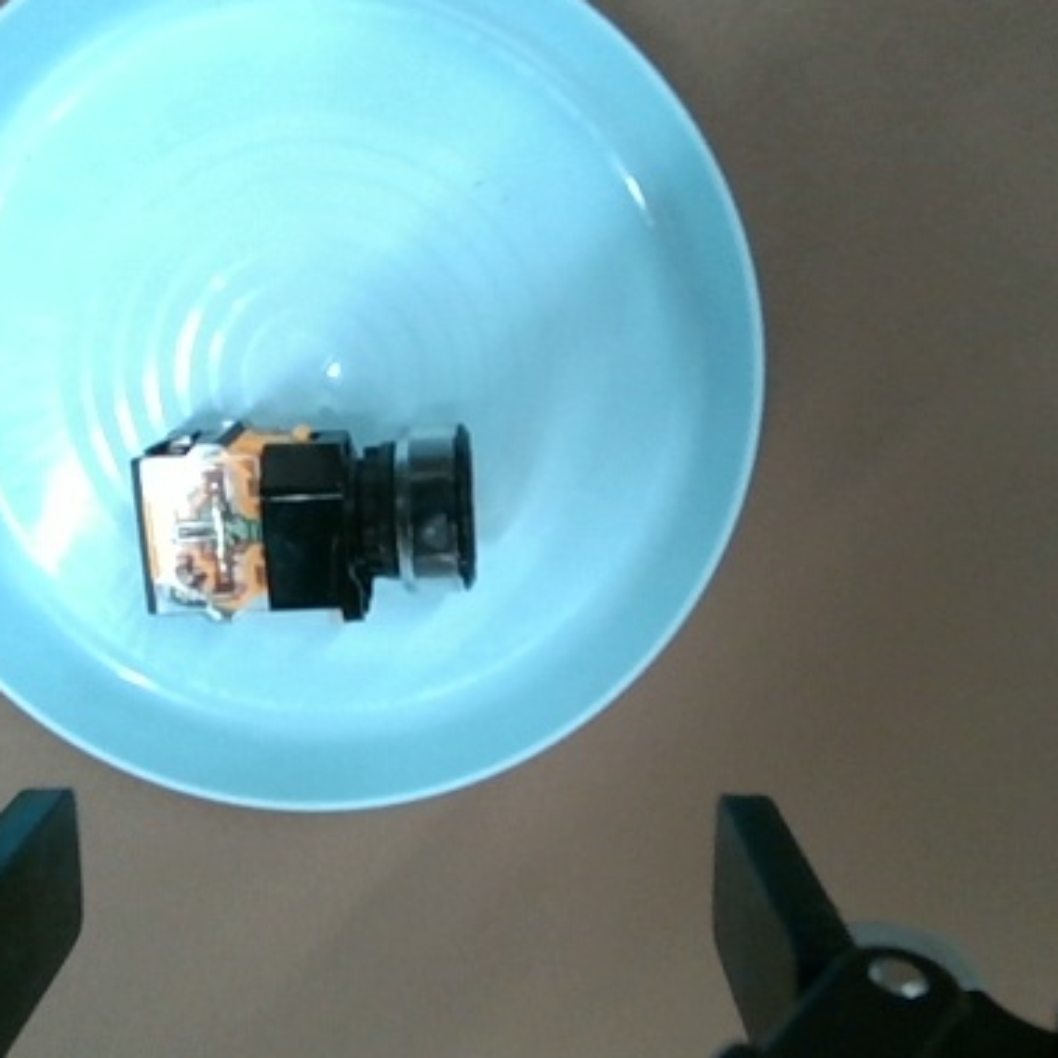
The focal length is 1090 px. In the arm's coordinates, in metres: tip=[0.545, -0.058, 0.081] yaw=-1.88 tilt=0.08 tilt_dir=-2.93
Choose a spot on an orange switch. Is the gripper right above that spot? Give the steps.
Orange switch: pixel (300, 523)
Spot straight below the gripper: (404, 661)
Gap right in the image: about -0.019 m
Gap up in the image: about 0.039 m
Image right, in the arm's axes = (cos(yaw), sin(yaw)) = (cos(-1.88), sin(-1.88)) = (-0.304, -0.953)
Image up, in the arm's axes = (-sin(yaw), cos(yaw)) = (0.953, -0.304)
Move = gap right * image right + gap up * image up = -0.019 * (-0.304, -0.953) + 0.039 * (0.953, -0.304) = (0.043, 0.006) m
New position = tip + move = (0.545, -0.058) + (0.043, 0.006) = (0.588, -0.052) m
Length of the move = sqrt(0.043^2 + 0.006^2) = 0.043 m
Lined up (within 0.02 m)? 0.043 >= 0.02, so no
